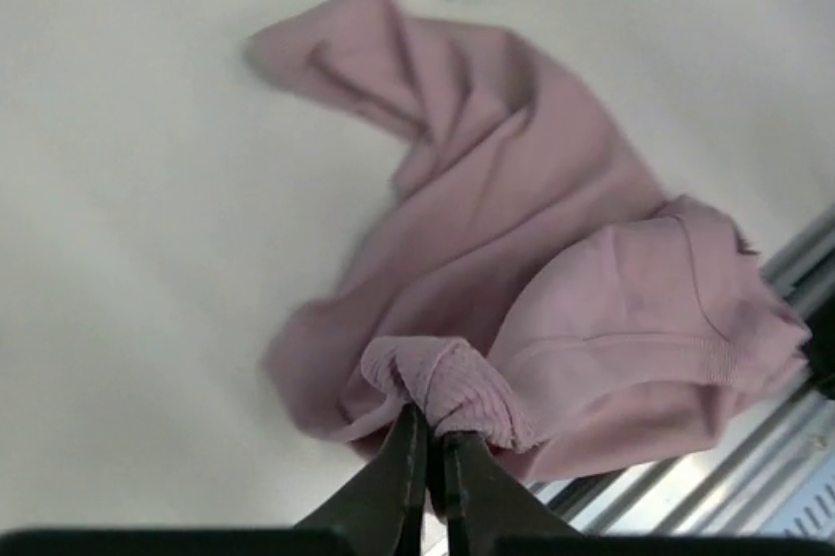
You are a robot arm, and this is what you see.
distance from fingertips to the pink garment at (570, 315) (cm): 17.2
